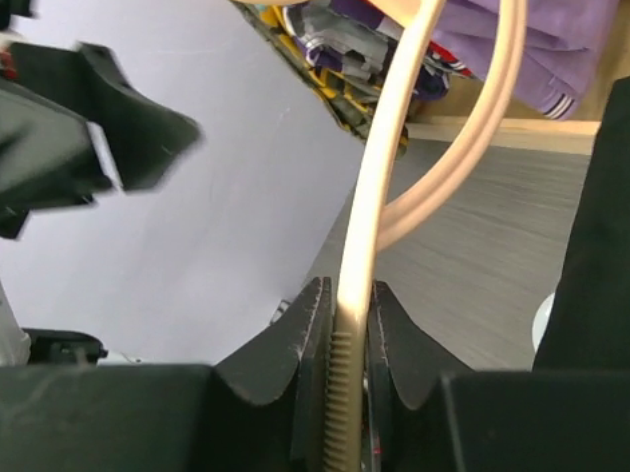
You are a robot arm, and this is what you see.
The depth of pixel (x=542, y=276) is 22.0 in.
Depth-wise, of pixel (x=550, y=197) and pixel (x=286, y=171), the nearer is pixel (x=550, y=197).
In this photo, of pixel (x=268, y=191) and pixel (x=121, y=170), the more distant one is pixel (x=268, y=191).
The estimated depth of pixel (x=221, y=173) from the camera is 33.9 in.
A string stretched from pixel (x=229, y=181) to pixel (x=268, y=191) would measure 2.7 in.
